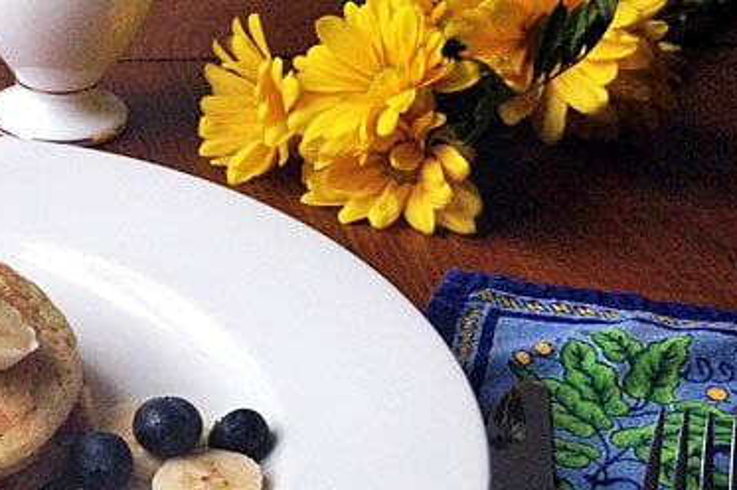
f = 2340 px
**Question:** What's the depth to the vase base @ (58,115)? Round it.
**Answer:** 79cm

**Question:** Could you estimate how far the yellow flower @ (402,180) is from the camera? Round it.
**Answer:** 74cm

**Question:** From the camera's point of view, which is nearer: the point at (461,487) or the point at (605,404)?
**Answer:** The point at (461,487)

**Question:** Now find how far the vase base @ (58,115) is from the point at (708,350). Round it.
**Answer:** 24cm

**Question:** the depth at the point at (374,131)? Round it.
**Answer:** 72cm

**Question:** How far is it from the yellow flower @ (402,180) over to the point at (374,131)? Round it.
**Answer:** 3cm

